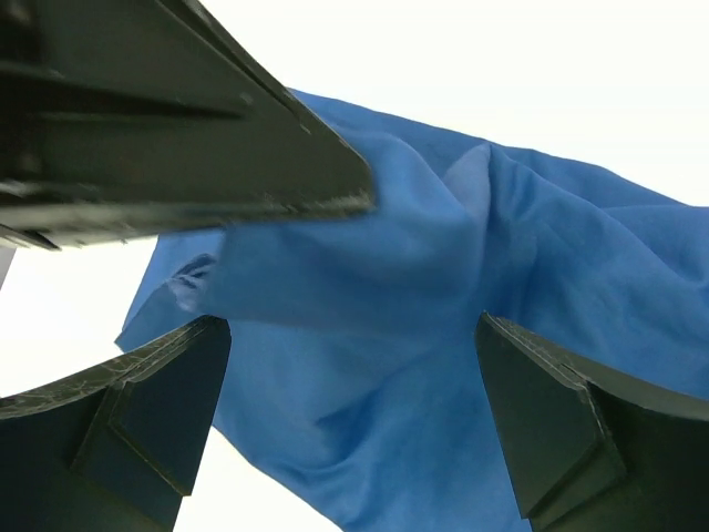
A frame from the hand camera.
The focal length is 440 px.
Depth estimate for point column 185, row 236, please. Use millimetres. 372 mm
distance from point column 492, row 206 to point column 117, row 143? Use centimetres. 21.3 cm
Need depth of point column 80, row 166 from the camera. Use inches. 3.4 in
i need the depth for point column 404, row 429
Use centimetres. 27.0 cm
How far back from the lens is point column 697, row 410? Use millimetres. 68 mm
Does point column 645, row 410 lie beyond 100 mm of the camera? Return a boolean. false
